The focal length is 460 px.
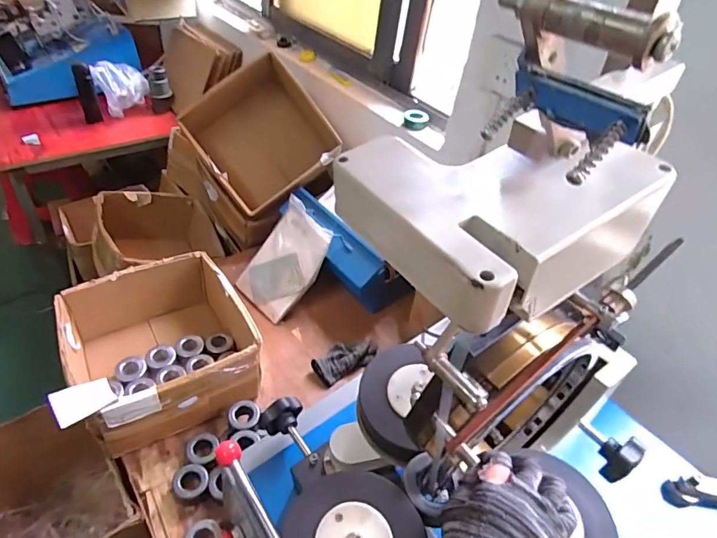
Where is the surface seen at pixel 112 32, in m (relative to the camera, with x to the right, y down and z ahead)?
(-0.984, -0.945, 1.786)

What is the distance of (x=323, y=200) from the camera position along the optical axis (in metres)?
1.293

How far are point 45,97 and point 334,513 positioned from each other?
1.997 m

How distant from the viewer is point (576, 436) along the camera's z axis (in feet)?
2.395

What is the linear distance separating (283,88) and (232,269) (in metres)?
0.520

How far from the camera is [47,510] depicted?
976 mm

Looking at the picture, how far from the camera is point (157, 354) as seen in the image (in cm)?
97.5

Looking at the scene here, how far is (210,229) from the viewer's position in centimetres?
158.0

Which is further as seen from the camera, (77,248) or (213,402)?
(77,248)

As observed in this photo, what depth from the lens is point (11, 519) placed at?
0.978m

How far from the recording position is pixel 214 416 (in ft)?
3.007

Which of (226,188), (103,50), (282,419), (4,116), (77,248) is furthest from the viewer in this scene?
(103,50)

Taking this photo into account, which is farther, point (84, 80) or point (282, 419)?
point (84, 80)

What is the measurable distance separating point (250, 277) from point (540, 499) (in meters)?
0.921

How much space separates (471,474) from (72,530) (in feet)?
3.178

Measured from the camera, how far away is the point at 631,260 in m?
0.840

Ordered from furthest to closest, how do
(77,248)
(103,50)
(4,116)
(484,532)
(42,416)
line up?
1. (103,50)
2. (4,116)
3. (77,248)
4. (42,416)
5. (484,532)

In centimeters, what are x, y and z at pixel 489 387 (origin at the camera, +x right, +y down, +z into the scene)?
(11.9, 10.9, 43.7)

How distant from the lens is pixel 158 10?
1728 mm

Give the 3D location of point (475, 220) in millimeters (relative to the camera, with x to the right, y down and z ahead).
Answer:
(52, -22, 214)

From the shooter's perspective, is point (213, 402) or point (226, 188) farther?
point (226, 188)

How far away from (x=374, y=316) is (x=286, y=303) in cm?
22.7

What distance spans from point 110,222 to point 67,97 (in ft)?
2.311
